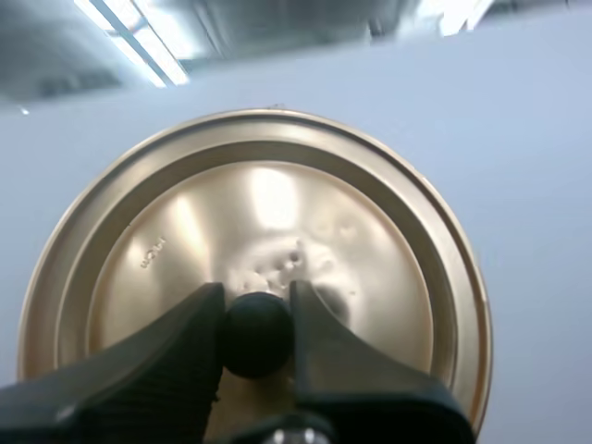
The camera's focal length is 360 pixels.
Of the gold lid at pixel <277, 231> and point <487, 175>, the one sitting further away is point <487, 175>.
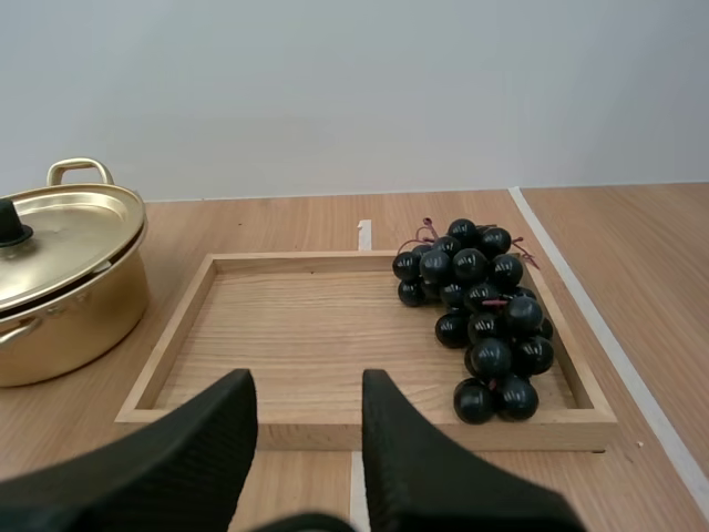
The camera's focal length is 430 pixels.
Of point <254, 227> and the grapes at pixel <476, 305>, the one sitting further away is point <254, 227>.
